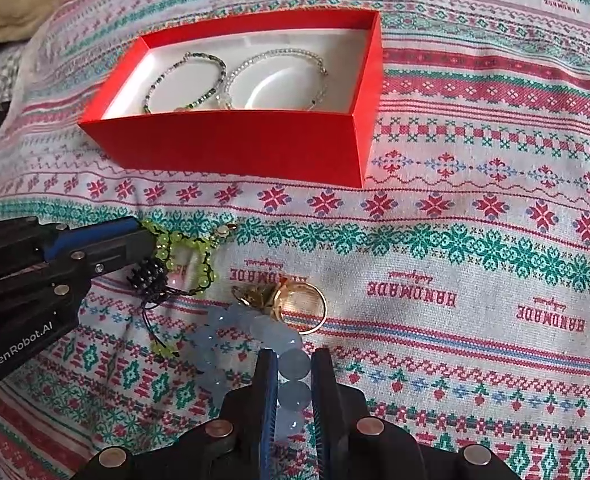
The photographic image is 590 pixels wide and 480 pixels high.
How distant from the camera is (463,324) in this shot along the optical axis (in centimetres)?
14.0

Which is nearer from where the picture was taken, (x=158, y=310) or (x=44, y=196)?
(x=158, y=310)

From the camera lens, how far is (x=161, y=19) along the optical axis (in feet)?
1.152

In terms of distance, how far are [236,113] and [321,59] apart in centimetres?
7.1

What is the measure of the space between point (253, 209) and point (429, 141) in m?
0.112

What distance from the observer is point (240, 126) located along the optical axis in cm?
16.5

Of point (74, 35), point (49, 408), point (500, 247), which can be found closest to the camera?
point (500, 247)

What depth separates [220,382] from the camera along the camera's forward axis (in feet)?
0.513

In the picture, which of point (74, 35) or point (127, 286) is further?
point (74, 35)

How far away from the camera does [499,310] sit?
0.138 m

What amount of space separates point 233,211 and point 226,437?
145mm

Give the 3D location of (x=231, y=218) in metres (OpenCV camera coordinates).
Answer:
(-0.036, -0.013, 0.197)

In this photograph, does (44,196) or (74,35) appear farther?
(74,35)

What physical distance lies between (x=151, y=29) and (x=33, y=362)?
1.111 feet

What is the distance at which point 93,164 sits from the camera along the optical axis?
0.795ft

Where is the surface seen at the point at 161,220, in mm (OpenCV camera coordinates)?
(-85, -14, 211)

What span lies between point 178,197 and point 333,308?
0.398ft

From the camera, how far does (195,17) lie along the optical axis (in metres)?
0.299

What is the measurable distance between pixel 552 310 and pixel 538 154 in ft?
0.310

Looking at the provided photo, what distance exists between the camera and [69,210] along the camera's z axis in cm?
23.1

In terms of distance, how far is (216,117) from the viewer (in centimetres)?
16.2

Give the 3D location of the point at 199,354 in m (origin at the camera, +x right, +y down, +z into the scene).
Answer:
(-0.049, 0.058, 0.167)

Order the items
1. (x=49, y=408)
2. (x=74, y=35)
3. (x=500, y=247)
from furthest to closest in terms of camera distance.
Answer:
1. (x=74, y=35)
2. (x=49, y=408)
3. (x=500, y=247)
